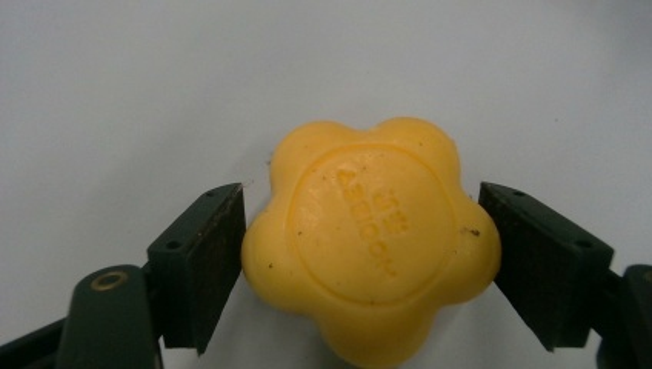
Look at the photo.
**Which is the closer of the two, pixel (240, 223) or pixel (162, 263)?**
Pixel (162, 263)

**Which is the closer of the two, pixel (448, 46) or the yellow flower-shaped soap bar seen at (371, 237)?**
The yellow flower-shaped soap bar seen at (371, 237)

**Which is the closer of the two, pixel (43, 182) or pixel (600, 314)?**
Pixel (600, 314)

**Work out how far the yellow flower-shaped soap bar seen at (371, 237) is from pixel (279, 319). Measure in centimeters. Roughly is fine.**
About 5 cm

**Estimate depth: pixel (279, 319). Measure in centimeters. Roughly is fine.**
About 11 cm

